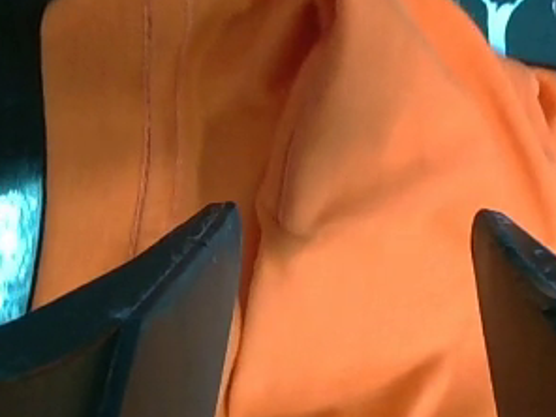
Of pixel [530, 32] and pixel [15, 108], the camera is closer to pixel [15, 108].
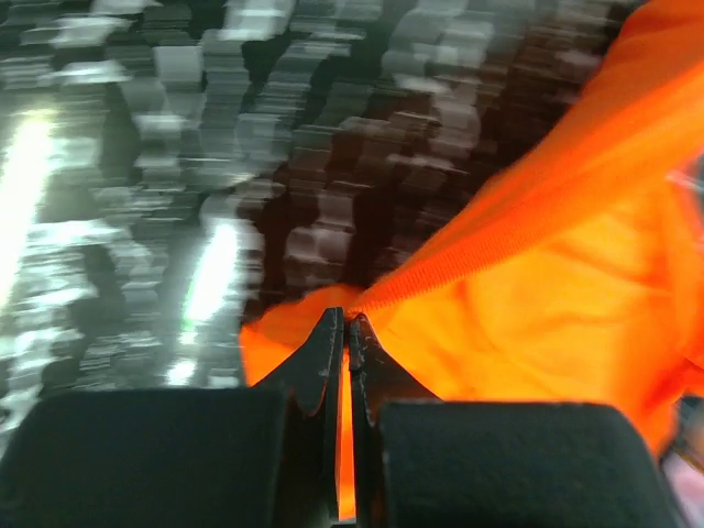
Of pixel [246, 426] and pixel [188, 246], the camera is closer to pixel [246, 426].
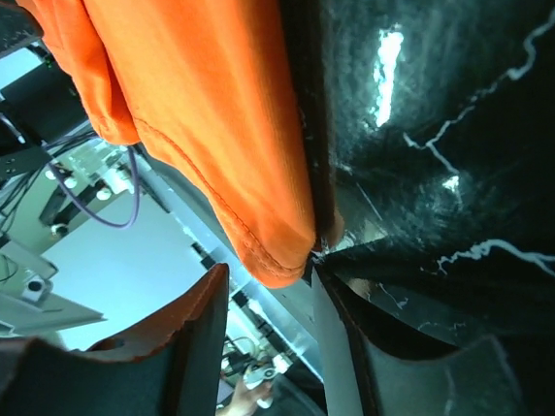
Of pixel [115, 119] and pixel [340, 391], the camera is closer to pixel [340, 391].
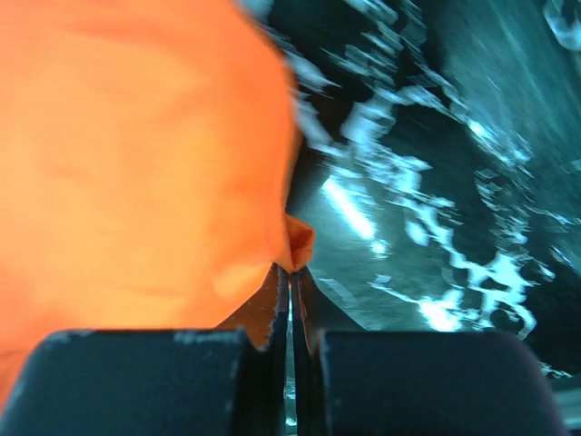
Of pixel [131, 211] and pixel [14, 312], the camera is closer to pixel [131, 211].
